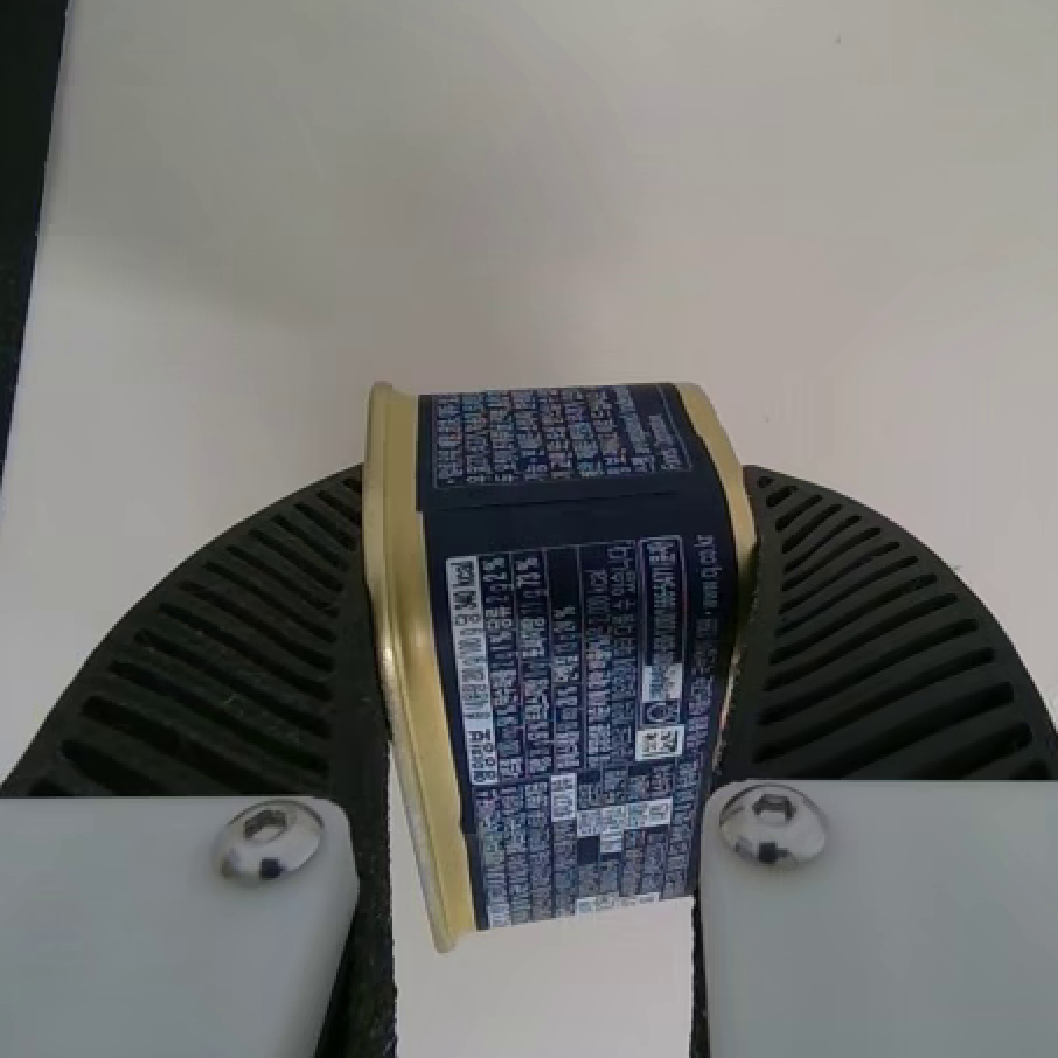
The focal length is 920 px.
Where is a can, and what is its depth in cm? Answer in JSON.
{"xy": [559, 533], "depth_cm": 10.3}
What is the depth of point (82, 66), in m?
0.17
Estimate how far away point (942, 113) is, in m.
0.24
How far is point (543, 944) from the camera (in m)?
0.23
